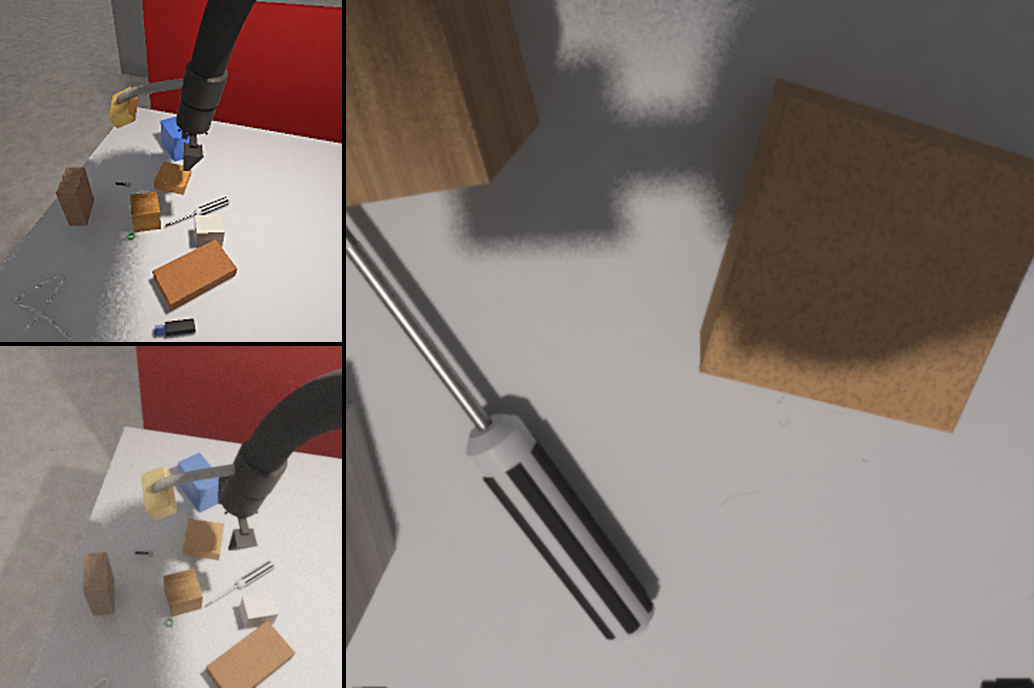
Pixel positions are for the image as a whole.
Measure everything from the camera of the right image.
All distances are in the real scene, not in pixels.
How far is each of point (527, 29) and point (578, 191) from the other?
0.04m

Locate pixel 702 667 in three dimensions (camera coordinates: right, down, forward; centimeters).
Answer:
(0.4, 9.8, 26.1)

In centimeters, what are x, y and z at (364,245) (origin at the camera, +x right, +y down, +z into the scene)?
(-7.4, -2.2, 20.5)

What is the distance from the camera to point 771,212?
0.17 meters

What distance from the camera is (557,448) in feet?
0.75

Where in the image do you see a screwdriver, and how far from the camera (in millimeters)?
(526, 478), 213 millimeters

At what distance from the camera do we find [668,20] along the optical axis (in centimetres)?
18.2

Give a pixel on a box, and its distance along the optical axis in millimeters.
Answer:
(872, 259), 179 millimeters

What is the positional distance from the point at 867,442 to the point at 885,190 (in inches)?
3.11

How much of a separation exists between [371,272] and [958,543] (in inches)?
6.67

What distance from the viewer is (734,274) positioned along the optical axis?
18.1 centimetres

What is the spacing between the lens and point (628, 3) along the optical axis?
0.592ft

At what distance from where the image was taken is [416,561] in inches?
9.60

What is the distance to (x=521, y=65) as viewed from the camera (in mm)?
184

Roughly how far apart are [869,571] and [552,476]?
0.10 meters

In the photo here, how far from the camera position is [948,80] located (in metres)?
0.18

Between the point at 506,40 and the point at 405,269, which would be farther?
the point at 405,269
